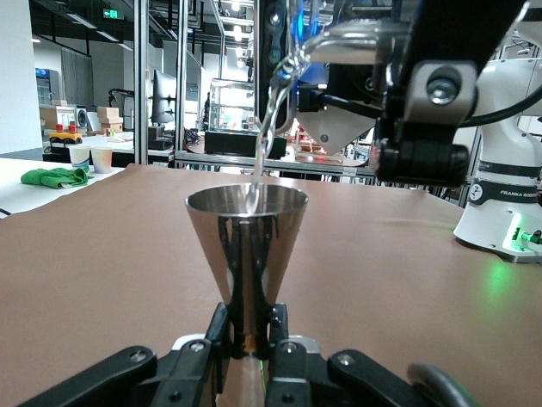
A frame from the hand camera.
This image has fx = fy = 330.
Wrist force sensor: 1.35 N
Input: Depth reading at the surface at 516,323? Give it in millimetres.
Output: Around 437 mm.
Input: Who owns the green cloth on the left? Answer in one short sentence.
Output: I can't tell from the photo who owns the green cloth.
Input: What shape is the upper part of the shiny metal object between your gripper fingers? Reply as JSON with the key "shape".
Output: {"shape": "cone"}
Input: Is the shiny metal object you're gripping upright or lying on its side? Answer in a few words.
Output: Upright
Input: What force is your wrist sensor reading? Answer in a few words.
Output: 1.35 N
